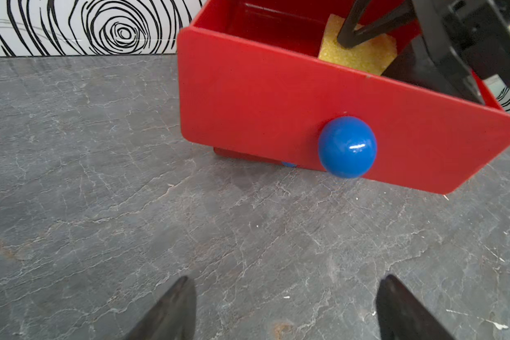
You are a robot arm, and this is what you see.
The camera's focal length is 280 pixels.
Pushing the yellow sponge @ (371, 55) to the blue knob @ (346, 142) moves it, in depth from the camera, closer
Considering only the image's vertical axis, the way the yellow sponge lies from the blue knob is up.
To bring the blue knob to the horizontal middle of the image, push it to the left.
